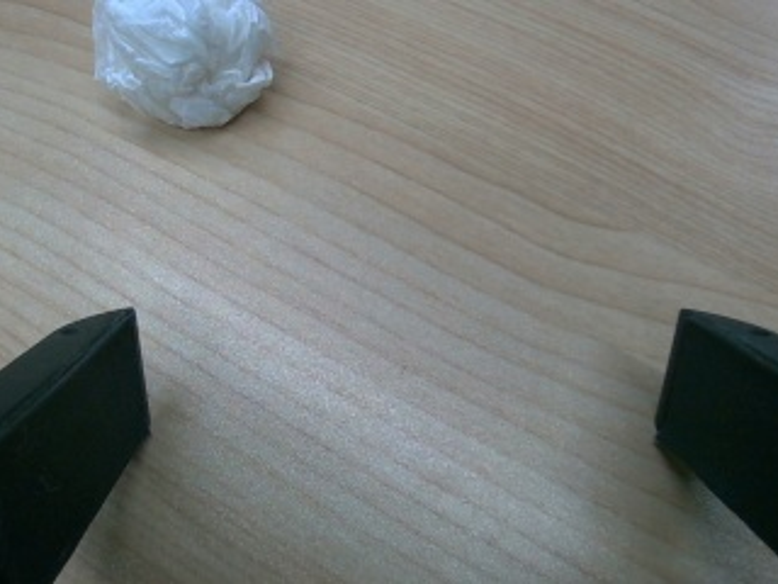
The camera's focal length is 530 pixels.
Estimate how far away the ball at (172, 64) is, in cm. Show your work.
Real span: about 3.9 cm
Edges: (96, 64), (271, 64)
Apparent span = 271 - 96 = 175 px
Depth = focal length * real span / apparent span = 530 * 3.9 / 175 = 11.8 cm
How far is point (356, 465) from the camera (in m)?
0.094
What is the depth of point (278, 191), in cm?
12.0
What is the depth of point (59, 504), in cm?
6.2
